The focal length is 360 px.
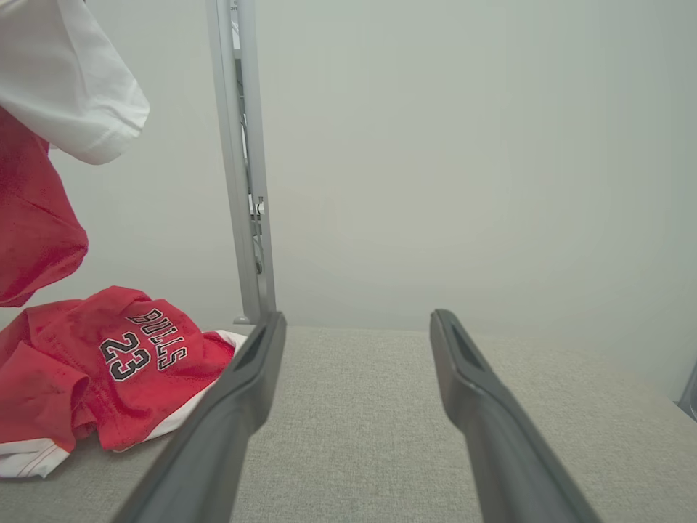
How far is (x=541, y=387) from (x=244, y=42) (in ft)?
2.194

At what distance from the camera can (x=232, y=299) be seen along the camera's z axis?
2.518ft

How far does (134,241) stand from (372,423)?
647mm

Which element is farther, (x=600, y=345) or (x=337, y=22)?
(x=600, y=345)

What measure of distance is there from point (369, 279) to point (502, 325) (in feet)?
0.941

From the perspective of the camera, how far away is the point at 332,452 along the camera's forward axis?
27.0cm

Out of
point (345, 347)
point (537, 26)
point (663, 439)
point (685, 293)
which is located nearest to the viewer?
point (663, 439)

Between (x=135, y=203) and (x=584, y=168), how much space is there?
833mm

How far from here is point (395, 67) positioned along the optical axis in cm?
59.8

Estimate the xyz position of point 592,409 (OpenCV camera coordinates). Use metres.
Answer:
(0.227, 0.138, 0.328)

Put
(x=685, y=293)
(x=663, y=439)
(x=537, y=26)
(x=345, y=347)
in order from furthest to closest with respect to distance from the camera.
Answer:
(x=685, y=293), (x=537, y=26), (x=345, y=347), (x=663, y=439)

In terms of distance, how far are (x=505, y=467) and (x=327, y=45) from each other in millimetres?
669

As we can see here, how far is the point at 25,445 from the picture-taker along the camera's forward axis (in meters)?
0.242

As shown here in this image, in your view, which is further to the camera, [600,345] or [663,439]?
[600,345]

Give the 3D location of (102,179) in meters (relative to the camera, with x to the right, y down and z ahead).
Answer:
(-0.476, -0.159, 0.686)

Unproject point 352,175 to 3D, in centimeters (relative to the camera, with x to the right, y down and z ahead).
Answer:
(0.6, -15.8, 66.6)

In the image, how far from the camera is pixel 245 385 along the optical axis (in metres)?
0.078

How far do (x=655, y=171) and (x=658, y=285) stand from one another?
0.219m

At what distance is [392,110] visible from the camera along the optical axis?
0.622 meters

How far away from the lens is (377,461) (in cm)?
26.3

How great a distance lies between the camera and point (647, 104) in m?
0.572

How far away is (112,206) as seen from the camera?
704 millimetres

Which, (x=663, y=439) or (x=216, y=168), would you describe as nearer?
(x=663, y=439)
